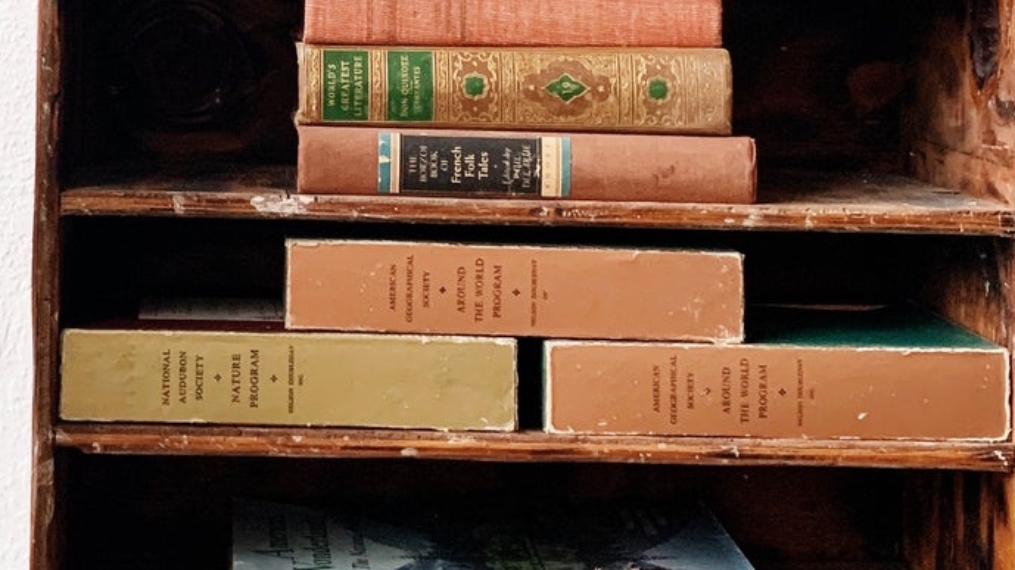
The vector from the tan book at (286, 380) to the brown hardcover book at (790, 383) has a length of 23.1cm.
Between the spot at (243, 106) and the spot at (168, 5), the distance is 6.7cm.
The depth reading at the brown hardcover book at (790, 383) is 105.6cm.
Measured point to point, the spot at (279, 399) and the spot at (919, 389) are 29.4cm apart.
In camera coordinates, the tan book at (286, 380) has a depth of 106.3cm.
